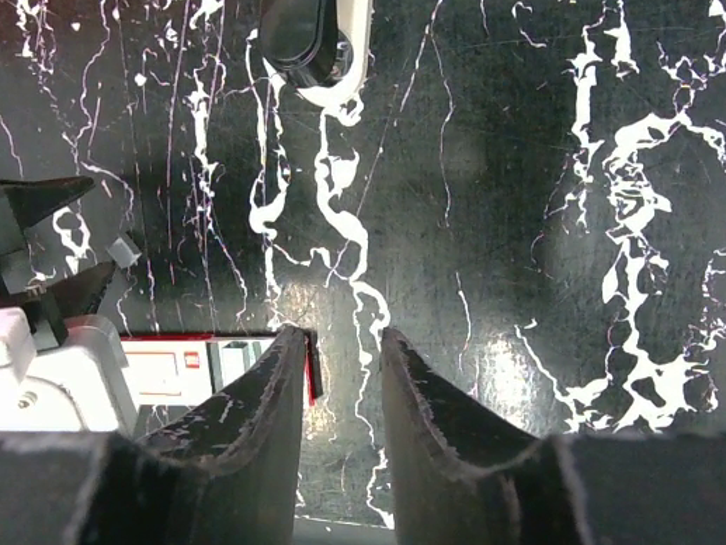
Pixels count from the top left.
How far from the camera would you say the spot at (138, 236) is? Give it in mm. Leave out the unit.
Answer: 314
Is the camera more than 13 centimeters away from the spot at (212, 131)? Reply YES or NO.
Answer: YES
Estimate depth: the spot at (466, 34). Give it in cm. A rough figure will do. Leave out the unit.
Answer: 25
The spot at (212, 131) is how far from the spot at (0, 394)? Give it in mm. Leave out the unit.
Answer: 178
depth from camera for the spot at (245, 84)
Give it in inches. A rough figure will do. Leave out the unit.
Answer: 11
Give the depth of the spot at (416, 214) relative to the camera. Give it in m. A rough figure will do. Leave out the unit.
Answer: 0.27
